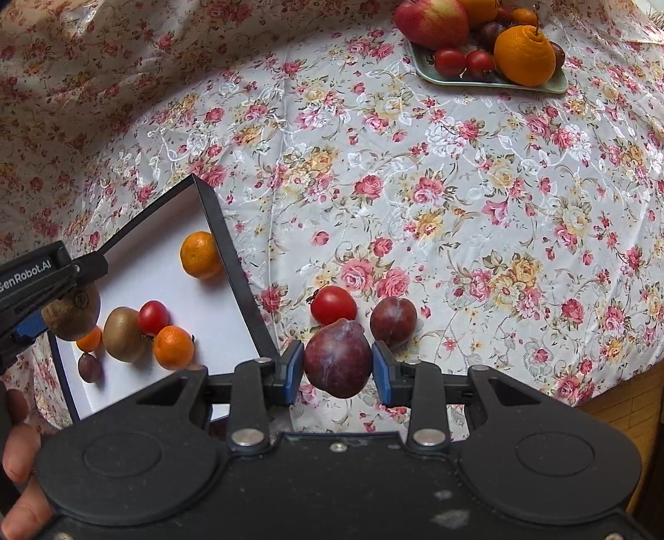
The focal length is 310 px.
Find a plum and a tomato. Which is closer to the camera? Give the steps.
Plum: at (337, 355), depth ≈ 11.3 cm
Tomato: at (333, 304), depth ≈ 22.9 cm
Compare the depths: 11.3 < 22.9
Answer: plum
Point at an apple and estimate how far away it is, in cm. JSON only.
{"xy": [434, 25], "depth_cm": 21.2}
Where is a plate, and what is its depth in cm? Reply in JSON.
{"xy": [423, 57], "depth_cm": 26.2}
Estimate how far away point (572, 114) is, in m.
0.229
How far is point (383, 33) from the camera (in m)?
0.278
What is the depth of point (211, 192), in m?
0.272
